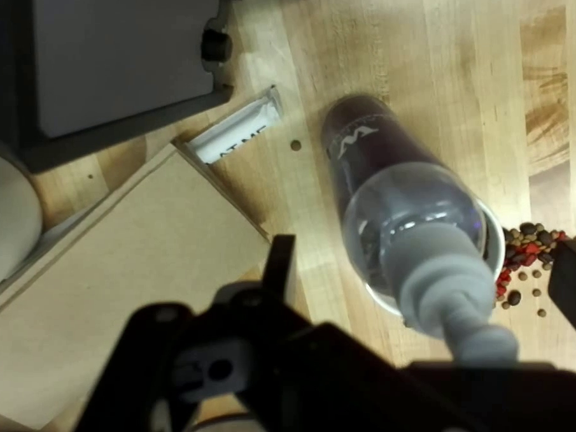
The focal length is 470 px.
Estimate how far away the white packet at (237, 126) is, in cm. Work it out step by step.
True size ≈ 2.0 cm
Edge pixels: (229, 114), (247, 141)
Apparent size = sqrt((247 - 229)^2 + (141 - 114)^2) = 32 px
Depth = focal length * true size / apparent size = 470 * 2.0 / 32 = 29.4 cm
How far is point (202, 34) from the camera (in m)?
0.210
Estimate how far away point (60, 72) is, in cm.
12.2
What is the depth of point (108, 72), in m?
0.143
